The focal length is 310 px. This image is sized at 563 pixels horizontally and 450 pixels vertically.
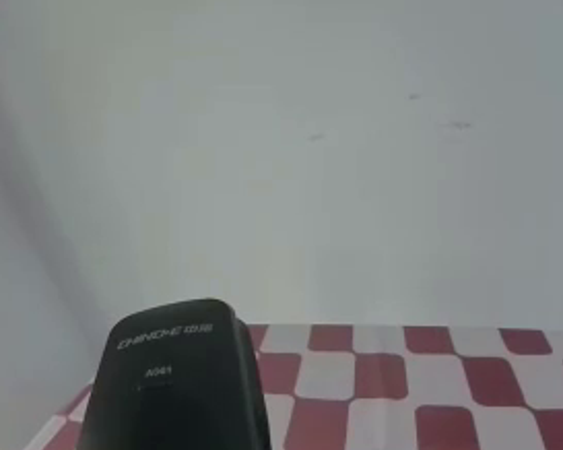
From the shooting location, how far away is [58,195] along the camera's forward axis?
43.57 inches

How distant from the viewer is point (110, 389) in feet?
0.264

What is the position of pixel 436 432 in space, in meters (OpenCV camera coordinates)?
(0.176, 0.193, 0.279)

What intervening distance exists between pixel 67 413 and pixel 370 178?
3.073 feet

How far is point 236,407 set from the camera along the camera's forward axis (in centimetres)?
8.1

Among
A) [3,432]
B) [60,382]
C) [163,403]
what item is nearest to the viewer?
[163,403]

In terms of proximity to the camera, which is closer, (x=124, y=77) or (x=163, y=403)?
(x=163, y=403)

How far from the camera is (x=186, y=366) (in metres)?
0.089

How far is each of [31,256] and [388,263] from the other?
57.76 inches

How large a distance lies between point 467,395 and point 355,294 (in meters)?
0.734

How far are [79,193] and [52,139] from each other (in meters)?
0.235

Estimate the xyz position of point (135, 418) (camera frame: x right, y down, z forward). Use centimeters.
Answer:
(-4.2, 5.6, 7.2)

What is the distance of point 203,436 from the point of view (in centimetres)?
7.1

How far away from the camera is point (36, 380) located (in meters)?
0.974

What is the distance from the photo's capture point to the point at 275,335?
0.488m

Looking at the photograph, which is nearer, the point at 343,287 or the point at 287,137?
the point at 287,137

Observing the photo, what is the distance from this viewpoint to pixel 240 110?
0.944 metres

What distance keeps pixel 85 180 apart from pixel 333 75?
0.893m

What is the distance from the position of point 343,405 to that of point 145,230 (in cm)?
98.3

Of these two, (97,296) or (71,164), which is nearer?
(71,164)

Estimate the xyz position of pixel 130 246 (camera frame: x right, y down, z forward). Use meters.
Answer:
(-0.571, 0.057, 1.132)

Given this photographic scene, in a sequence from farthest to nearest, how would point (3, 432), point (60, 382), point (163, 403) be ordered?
point (60, 382)
point (3, 432)
point (163, 403)

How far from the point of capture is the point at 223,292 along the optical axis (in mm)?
1127
